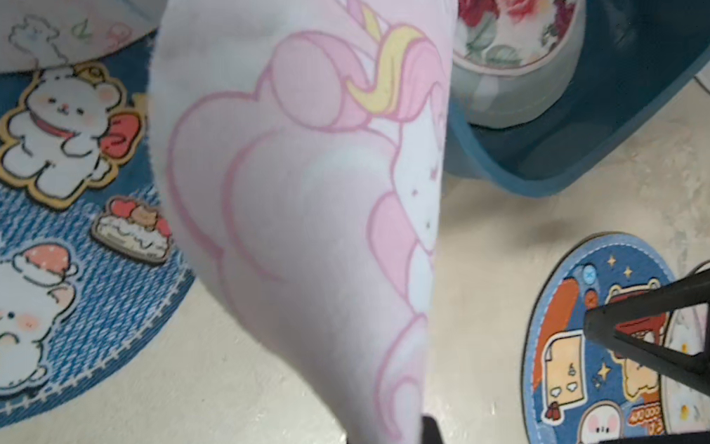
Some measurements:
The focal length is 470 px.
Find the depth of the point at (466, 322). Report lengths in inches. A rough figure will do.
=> 11 in
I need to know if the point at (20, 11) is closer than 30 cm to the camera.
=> Yes
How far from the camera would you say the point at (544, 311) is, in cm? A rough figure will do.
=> 30 cm
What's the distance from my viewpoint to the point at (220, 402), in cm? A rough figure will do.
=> 23 cm
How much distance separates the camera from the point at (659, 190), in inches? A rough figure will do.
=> 13 in
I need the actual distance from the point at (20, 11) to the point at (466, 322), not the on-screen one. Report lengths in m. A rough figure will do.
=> 0.25 m
